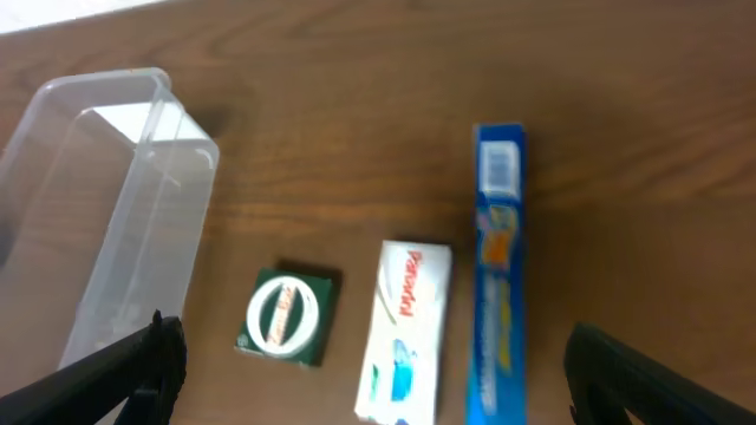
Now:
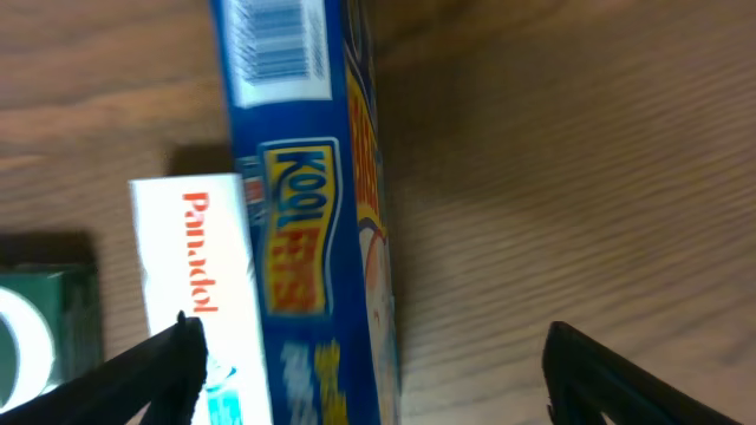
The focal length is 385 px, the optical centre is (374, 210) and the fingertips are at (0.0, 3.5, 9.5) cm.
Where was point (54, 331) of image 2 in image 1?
[321, 310]
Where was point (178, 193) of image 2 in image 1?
[405, 249]
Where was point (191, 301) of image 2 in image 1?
[398, 307]
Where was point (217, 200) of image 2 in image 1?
[427, 256]
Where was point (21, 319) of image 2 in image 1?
[309, 299]
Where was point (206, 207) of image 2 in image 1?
[419, 259]
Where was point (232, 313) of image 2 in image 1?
[421, 319]
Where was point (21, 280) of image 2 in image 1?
[315, 280]
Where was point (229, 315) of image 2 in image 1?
[419, 320]
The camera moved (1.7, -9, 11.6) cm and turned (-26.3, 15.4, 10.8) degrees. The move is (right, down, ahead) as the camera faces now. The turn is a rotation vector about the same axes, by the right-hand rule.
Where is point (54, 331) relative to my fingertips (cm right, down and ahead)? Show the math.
Same point in image 1: (321, 310)
Lens distortion: small
Corrected for the turn = (321, 310) rotated by (26.3, -15.4, -10.8) degrees = (214, 150)
Parallax in y = 150 − 331 = -181 px
Pixels from centre = 150 − 210 = -60 px
Depth = (focal length × move down − pixels from centre × move ahead) ÷ parallax = (385 × (-9) − (-60) × 11.6) ÷ (-181) = (-3465 − (-696)) ÷ (-181) = -2769 ÷ (-181) = 15.3 cm
Right of the camera ≈ -12.9 cm
Down from the camera ≈ 4.8 cm
From the fingertips = (right, down, depth) − fingertips = (-12.9, 4.8, 15.3) − (0.0, 3.5, 9.5) = (-12.9, 1.3, 5.8) cm
Between the fingers? no
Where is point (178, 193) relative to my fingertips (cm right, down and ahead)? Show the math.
Same point in image 1: (405, 249)
Lens distortion: small
Corrected for the turn = (405, 249) rotated by (26.3, -15.4, -10.8) degrees = (287, 68)
Parallax in y = 68 − 193 = -125 px
Pixels from centre = 68 − 210 = -142 px
Depth = (focal length × move down − pixels from centre × move ahead) ÷ parallax = (385 × (-9) − (-142) × 11.6) ÷ (-125) = (-3465 − (-1647.2)) ÷ (-125) = -1817.8 ÷ (-125) = 14.5 cm
Right of the camera = (x − centre x) × depth ÷ focal length = (178 − 374) × 14.5 ÷ 385 = -7.4 cm
Down from the camera = (y − centre y) × depth ÷ focal length = (193 − 210) × 14.5 ÷ 385 = -0.6 cm
From the fingertips = (right, down, depth) − fingertips = (-7.4, -0.6, 14.5) − (0.0, 3.5, 9.5) = (-7.4, -4.1, 5.0) cm
Between the fingers? no
